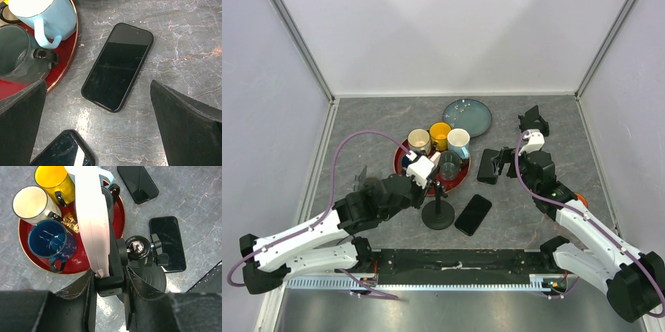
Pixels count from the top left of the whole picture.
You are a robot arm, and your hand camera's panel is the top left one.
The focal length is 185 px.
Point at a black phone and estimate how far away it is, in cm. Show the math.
Position in the image: (117, 65)
Opposite edges: (98, 105), (137, 27)
Apparent size = √((137 − 98)² + (105 − 27)²) = 87 px
Actual size ≈ 14.9 cm
Distance from the camera = focal length × actual size / apparent size = 185 × 14.9 / 87 = 31.7 cm
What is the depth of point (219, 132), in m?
0.064
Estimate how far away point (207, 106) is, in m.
0.091
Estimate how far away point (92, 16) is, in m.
0.369
